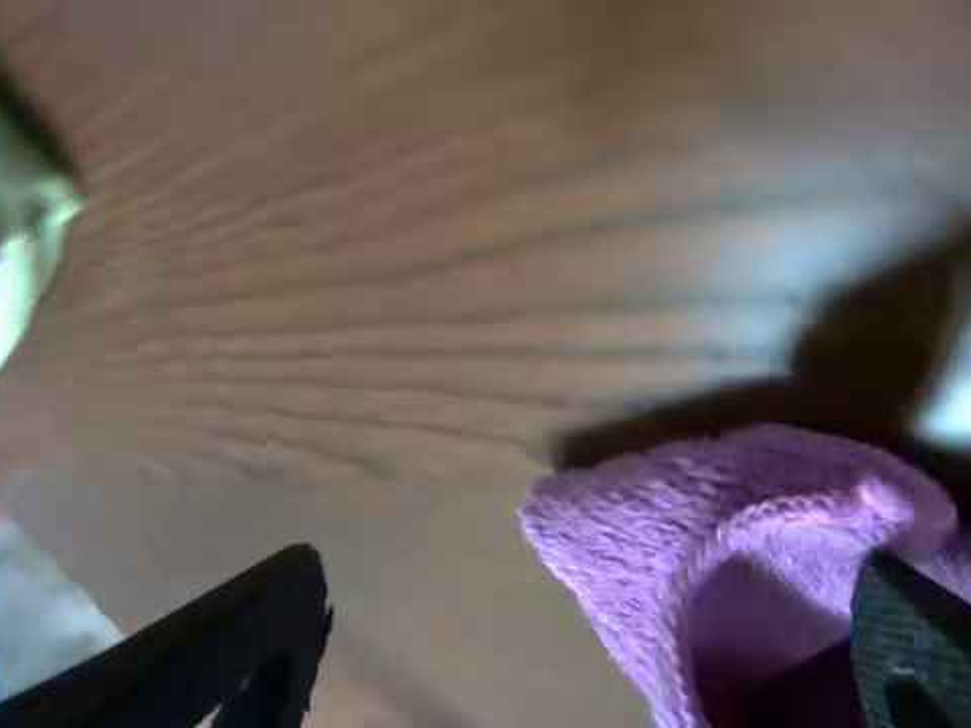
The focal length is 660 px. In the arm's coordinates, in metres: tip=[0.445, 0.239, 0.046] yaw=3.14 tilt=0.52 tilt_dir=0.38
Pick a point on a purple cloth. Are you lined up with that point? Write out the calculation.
Purple cloth: pixel (777, 506)
Going straight down, the gripper lands at: (712, 392)
Gap right in the picture ≈ 0.020 m
Gap up in the picture ≈ 0.002 m
Picture right, in the arm's axes = (cos(yaw), sin(yaw)) = (cos(3.14), sin(3.14)) = (-1.000, 0.002)
Picture up, in the arm's axes = (-sin(yaw), cos(yaw)) = (-0.002, -1.000)
Move = gap right × picture right + gap up × picture up = 0.020 × (-1.000, 0.002) + 0.002 × (-0.002, -1.000) = (-0.020, -0.002) m
Target = tip + move = (0.445, 0.239) + (-0.020, -0.002) = (0.425, 0.237) m
Distance to move = √((-0.020)² + (-0.002)²) = 0.02010 m
Lined up (within 0.02 m)? 0.02010 ≥ 0.02, so no
